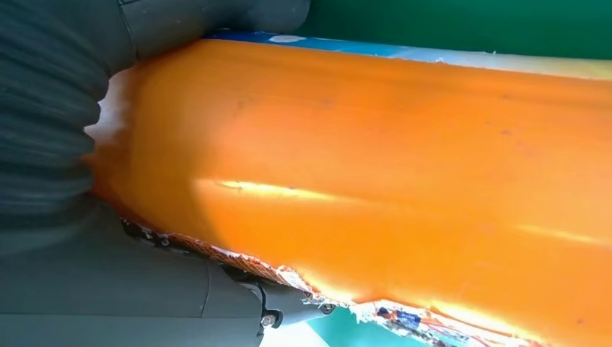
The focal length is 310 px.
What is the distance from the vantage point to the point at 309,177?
0.233ft
